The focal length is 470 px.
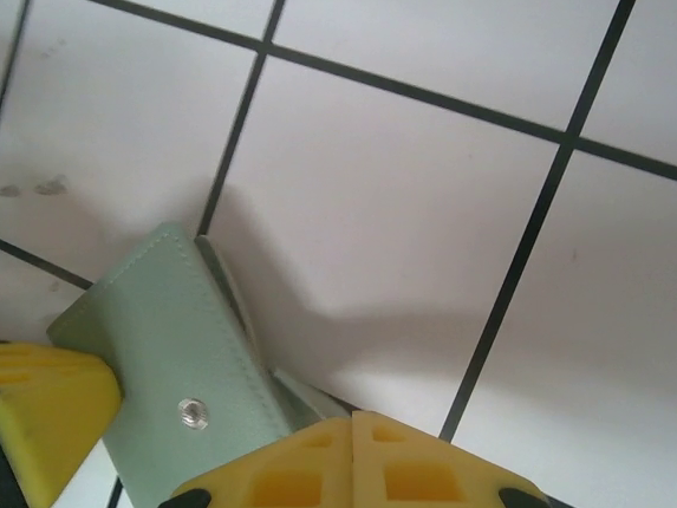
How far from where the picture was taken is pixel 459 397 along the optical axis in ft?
0.459

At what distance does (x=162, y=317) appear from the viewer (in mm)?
139

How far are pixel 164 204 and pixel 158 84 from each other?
42 millimetres

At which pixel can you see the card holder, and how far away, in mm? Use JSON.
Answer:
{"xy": [167, 337], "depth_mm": 138}

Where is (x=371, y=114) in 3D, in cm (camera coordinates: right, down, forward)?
(1.0, -4.3, 14.6)

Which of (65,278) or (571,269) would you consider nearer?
(571,269)

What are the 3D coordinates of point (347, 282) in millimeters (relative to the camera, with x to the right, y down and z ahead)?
(3, 9, 148)

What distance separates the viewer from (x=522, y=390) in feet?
0.444

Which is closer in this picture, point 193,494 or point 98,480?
point 193,494

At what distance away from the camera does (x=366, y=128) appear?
0.482 ft

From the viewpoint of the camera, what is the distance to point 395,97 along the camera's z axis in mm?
145

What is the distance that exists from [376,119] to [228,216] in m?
0.058

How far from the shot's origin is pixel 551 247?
134 mm

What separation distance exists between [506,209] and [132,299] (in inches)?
4.55

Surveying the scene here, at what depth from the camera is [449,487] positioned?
0.067 metres

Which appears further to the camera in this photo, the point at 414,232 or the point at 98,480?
the point at 98,480

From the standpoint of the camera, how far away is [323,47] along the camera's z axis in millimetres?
150

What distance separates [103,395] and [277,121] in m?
0.101
